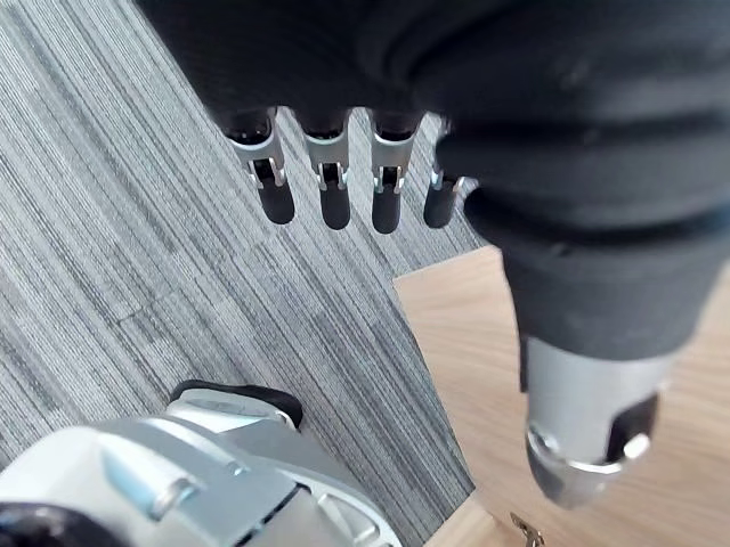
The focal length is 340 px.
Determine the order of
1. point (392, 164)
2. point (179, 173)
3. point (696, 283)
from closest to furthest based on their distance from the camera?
1. point (696, 283)
2. point (392, 164)
3. point (179, 173)

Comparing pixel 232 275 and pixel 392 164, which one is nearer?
pixel 392 164

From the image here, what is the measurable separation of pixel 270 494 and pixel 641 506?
0.332 meters

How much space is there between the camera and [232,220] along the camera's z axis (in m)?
0.564

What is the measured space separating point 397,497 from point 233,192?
593 mm

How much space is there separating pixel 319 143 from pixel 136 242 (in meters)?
0.505

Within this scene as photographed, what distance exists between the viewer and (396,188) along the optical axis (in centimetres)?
16.2

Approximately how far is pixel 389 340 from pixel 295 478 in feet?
1.545

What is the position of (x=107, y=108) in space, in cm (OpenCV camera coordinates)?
(-40.1, -26.3, 51.9)

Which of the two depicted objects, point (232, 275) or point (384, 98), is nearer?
point (384, 98)

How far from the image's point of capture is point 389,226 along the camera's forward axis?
185 millimetres

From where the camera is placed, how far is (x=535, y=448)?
6.4 centimetres

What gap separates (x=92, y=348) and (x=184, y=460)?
0.462m

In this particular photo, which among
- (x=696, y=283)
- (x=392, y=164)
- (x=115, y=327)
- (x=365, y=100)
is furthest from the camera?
(x=115, y=327)

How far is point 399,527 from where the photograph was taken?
1.973 feet

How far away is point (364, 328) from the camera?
0.619 m

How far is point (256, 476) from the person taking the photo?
155mm

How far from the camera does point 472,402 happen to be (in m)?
0.500

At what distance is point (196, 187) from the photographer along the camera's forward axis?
0.551 metres

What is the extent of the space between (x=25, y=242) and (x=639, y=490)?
2.500 ft

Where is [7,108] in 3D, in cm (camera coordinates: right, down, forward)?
(-51.6, -24.6, 47.5)

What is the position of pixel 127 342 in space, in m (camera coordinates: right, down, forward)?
(-0.356, 0.084, 0.498)

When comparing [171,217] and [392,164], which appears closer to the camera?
[392,164]
